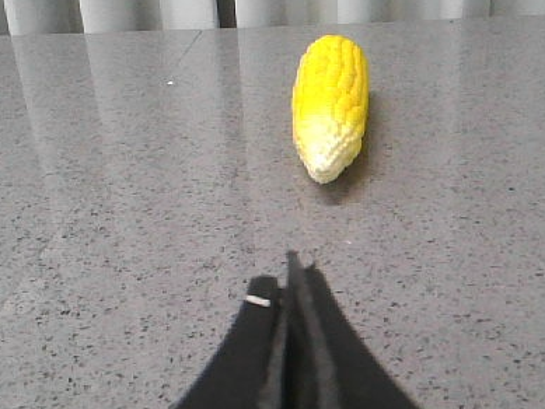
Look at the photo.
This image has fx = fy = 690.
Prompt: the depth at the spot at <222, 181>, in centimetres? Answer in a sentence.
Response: The z-distance from the camera to the spot at <222, 181> is 39.9 centimetres.

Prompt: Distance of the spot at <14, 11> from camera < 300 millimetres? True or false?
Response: False.

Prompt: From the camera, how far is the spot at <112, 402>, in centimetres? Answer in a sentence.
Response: The distance between the lens and the spot at <112, 402> is 24.7 centimetres.

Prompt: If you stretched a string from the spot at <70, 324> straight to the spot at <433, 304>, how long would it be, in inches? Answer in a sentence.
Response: The 3D distance between the spot at <70, 324> and the spot at <433, 304> comes to 5.8 inches.

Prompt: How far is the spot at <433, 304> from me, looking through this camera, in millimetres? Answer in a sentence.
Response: The spot at <433, 304> sits 285 millimetres from the camera.

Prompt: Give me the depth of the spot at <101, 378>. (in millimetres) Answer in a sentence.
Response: From where the picture was taken, the spot at <101, 378> is about 258 millimetres away.

